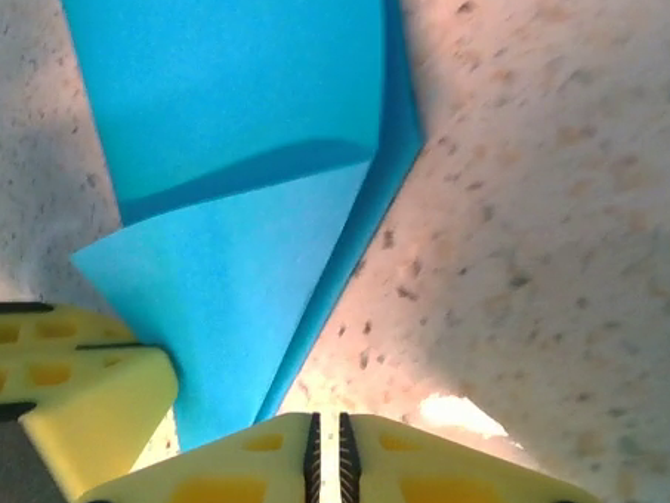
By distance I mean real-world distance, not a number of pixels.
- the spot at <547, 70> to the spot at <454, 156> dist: 2cm
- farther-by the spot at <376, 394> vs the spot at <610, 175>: 4cm
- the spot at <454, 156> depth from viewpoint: 9cm
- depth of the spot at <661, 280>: 8cm
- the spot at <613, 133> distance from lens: 8cm
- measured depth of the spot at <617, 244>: 8cm
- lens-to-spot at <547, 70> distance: 8cm
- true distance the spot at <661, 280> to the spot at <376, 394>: 6cm
